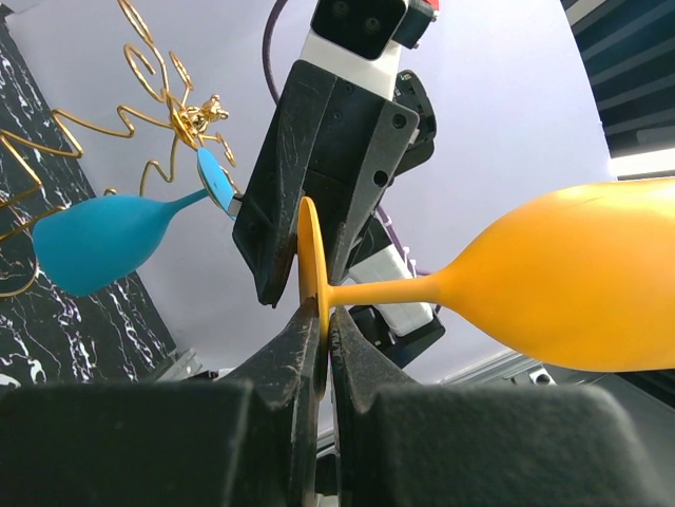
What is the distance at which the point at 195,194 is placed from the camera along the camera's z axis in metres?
0.38

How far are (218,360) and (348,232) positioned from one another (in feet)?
2.50

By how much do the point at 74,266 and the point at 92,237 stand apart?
0.104 feet

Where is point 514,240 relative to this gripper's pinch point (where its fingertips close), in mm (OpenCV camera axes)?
(70, -25, 4)

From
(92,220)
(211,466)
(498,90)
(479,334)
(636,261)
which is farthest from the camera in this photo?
(479,334)

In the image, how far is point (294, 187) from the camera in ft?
0.63

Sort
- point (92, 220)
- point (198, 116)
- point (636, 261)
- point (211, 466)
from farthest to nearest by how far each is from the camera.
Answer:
1. point (198, 116)
2. point (92, 220)
3. point (636, 261)
4. point (211, 466)

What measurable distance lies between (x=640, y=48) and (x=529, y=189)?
5.441 feet

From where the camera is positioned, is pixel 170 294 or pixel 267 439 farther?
pixel 170 294

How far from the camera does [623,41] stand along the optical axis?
1.92 meters

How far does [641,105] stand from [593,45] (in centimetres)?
39.4

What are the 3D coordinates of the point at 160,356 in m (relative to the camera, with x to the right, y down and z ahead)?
(-0.309, 0.183, 0.752)

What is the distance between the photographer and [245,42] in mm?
802

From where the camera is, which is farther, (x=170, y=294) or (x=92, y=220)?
(x=170, y=294)

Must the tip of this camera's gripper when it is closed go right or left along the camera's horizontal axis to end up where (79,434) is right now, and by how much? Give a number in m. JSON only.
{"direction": "left", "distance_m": 0.017}

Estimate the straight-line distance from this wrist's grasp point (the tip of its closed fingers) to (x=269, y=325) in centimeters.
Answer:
73.3

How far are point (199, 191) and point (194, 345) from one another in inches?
22.45

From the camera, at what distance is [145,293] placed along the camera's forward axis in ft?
2.63

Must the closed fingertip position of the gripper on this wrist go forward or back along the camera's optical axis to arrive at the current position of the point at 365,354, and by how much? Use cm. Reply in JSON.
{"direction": "back", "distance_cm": 5.7}

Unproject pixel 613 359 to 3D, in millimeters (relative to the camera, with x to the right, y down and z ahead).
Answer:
(98, 36, 142)

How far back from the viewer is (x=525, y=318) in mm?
147

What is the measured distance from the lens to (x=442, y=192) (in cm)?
82.3

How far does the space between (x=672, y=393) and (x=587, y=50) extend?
6.197 ft

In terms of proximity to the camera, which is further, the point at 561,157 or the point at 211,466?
the point at 561,157

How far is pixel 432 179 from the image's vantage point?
0.82 m

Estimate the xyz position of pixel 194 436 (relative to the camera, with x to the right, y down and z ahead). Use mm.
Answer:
(-10, 13, 31)

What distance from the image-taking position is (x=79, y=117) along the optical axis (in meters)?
0.81
